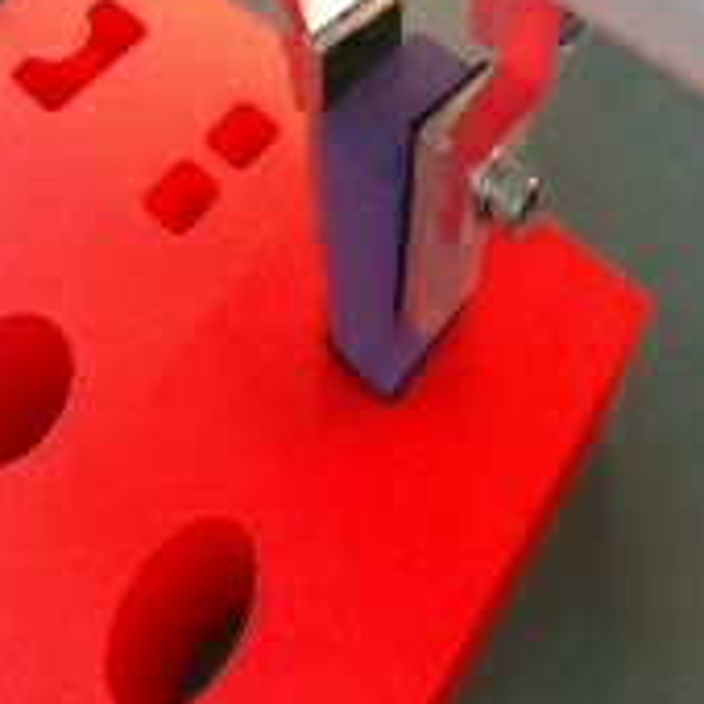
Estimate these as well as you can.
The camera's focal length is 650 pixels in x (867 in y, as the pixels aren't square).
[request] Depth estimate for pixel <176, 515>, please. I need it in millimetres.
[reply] About 146 mm from the camera.
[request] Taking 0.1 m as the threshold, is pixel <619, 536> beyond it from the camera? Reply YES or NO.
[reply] YES.
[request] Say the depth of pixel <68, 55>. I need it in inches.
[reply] Pixel <68, 55> sits about 8.7 in away.
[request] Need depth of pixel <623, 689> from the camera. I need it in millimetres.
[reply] That's 172 mm.
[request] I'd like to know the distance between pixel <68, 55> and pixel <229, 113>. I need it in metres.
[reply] Around 0.063 m, point to point.
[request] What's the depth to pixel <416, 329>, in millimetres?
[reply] 135 mm, roughly.
